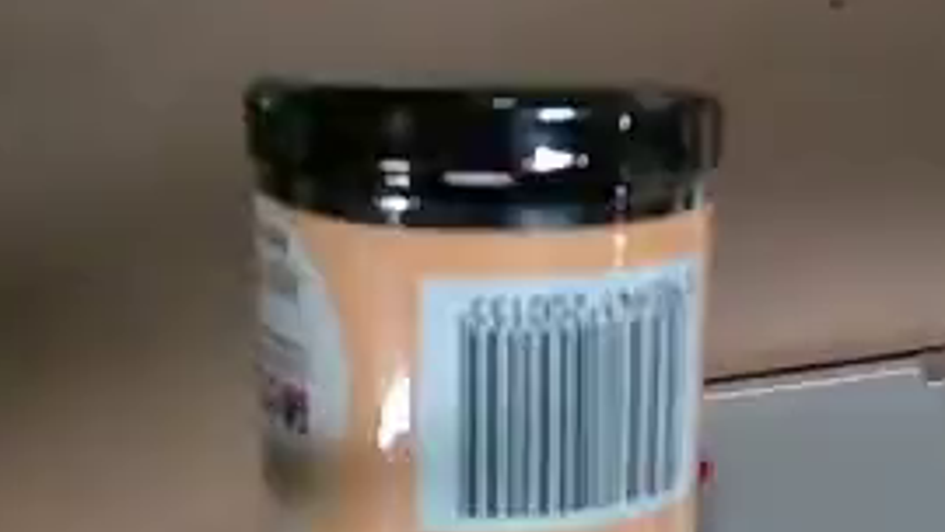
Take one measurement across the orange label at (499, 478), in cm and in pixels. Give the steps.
Actual size ~ 3.8 cm
Endpoints: (268, 473), (695, 483)
Size in the image = sqrt((695 - 268)**2 + (483 - 473)**2) = 427 px
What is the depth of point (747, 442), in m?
0.519
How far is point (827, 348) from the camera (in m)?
0.541
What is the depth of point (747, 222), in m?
0.503
